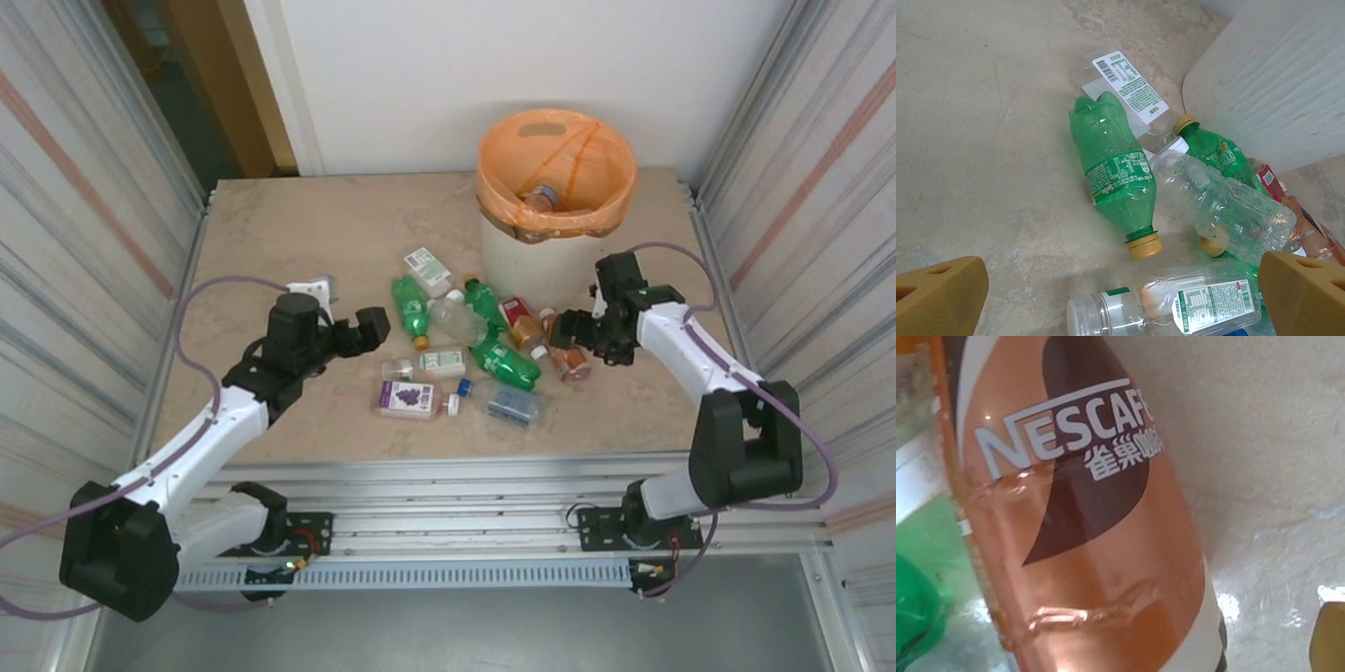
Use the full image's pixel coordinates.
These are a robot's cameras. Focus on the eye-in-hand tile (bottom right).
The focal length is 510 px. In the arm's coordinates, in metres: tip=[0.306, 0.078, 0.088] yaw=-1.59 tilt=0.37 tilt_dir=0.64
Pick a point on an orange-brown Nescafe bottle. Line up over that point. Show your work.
Orange-brown Nescafe bottle: at (1067, 523)
Where the gripper would land: (1101, 581)
Offset right in the image ~ -0.008 m
Offset up in the image ~ 0.013 m
Image right, in the arm's axes = (cos(yaw), sin(yaw)) = (cos(-1.59), sin(-1.59)) = (-0.019, -1.000)
Image up, in the arm's axes = (-sin(yaw), cos(yaw)) = (1.000, -0.019)
Move = offset right * image right + offset up * image up = -0.008 * (-0.019, -1.000) + 0.013 * (1.000, -0.019) = (0.013, 0.008) m
Target = tip + move = (0.306, 0.078) + (0.013, 0.008) = (0.319, 0.086) m
Length of the move = sqrt(0.013**2 + 0.008**2) = 0.015 m
Lined up to begin with (within 0.02 m)? 0.015 < 0.02, so yes
